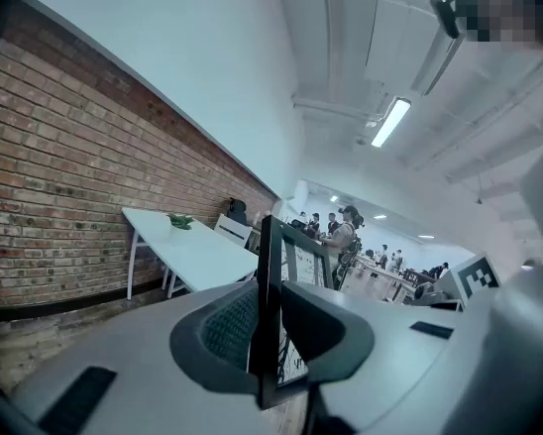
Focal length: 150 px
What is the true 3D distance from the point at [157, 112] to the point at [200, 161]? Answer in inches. Roughly 21.2 in.
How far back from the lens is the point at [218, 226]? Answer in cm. The point at [218, 226] sits about 147.4 cm away.
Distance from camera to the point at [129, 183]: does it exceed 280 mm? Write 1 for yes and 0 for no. 1
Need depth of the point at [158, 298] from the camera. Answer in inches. It's about 41.4 in away.
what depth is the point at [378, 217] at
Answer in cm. It's about 378.5 cm away.
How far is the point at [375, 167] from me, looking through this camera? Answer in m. Roughly 3.064 m.
